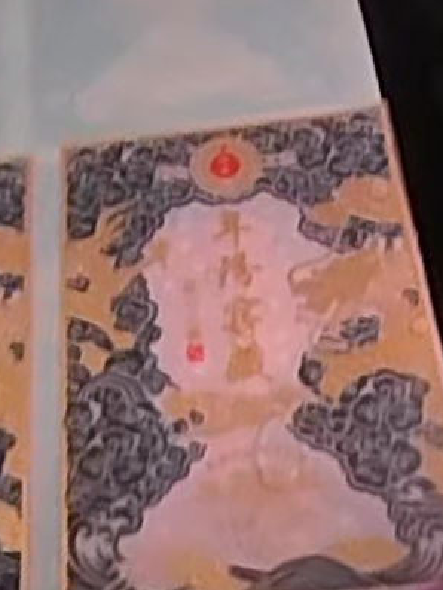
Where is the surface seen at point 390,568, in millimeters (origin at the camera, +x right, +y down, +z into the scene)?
(39, 62, 271)

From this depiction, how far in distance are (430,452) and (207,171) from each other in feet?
0.334

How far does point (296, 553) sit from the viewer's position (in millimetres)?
273

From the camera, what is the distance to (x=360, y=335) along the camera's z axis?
29.8 cm

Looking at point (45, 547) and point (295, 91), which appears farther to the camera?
point (295, 91)

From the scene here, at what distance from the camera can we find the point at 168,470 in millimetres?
285

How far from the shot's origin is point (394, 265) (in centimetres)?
30.5

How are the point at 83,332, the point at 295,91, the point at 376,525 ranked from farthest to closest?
the point at 295,91 → the point at 83,332 → the point at 376,525

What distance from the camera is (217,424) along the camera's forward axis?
11.40 inches

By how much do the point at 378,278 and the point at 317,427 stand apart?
0.045 metres

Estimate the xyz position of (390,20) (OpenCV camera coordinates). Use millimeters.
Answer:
(120, -194, 778)

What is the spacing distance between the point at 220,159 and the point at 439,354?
85mm

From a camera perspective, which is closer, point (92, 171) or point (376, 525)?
point (376, 525)

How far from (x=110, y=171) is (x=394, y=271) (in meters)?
0.088

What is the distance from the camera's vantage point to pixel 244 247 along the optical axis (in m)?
0.313

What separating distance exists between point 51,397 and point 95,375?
0.50 inches

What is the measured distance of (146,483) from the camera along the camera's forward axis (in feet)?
0.931

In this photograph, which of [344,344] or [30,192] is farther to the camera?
[30,192]

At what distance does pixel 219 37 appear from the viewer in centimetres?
35.0

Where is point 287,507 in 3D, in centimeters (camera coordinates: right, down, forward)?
(1.6, 5.0, 27.8)

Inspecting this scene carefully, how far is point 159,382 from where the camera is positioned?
11.63 inches

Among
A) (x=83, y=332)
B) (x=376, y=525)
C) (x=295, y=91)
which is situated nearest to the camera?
(x=376, y=525)

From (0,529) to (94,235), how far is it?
0.274ft
